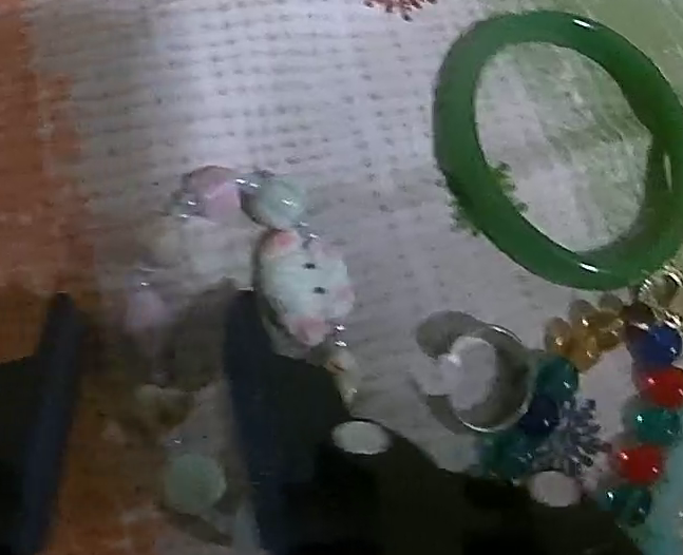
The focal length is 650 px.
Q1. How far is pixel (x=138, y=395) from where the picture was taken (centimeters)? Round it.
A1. 11

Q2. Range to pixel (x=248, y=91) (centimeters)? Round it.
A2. 13

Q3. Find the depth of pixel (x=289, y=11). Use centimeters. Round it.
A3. 14

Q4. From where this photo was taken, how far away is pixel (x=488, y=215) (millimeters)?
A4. 142

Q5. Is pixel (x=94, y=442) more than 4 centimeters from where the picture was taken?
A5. Yes.

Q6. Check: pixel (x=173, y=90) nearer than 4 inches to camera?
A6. No.

